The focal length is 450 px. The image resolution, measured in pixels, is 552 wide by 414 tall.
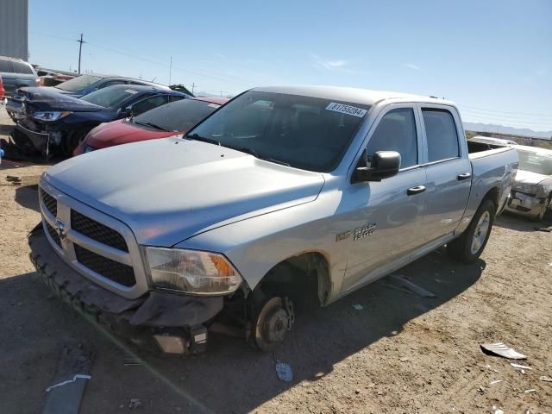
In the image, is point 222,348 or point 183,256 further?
point 222,348

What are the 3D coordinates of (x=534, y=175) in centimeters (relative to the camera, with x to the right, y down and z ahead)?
(565, -69, 984)

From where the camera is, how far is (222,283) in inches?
98.0

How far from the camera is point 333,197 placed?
10.2ft

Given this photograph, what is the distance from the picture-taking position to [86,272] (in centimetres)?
270

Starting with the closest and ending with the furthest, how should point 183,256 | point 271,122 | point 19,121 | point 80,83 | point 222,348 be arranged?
point 183,256 → point 222,348 → point 271,122 → point 19,121 → point 80,83

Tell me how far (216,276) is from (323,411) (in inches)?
43.8

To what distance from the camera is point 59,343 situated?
3016 mm

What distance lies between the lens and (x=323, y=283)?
3242mm

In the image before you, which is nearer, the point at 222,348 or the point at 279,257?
the point at 279,257

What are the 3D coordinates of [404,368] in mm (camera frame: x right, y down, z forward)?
(960, 1204, 3352)

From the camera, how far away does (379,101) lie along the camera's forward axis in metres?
3.78

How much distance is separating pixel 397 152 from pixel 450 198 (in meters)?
1.19

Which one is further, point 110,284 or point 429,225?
point 429,225

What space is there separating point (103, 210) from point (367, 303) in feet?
8.88

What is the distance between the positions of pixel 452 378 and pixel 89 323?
270 centimetres

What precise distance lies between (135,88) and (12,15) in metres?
35.4

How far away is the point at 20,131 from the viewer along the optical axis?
746 cm

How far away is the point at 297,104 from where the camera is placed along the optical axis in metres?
3.94

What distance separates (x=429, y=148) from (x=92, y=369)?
3399 mm

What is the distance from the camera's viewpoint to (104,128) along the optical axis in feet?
20.6

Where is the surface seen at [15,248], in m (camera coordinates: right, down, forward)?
(-2.48, 0.40, 4.28)

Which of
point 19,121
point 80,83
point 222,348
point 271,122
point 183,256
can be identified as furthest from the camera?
point 80,83
